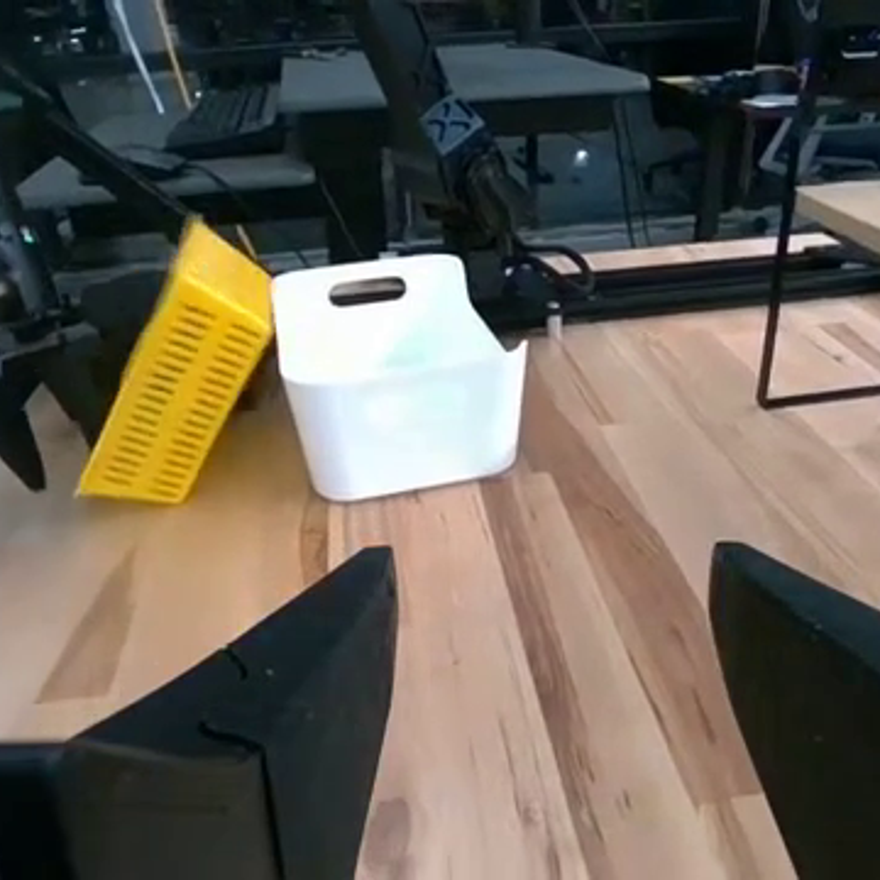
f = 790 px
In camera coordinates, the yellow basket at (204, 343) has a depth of 41.6 centimetres.
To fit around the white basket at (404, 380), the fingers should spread 12.9 centimetres.
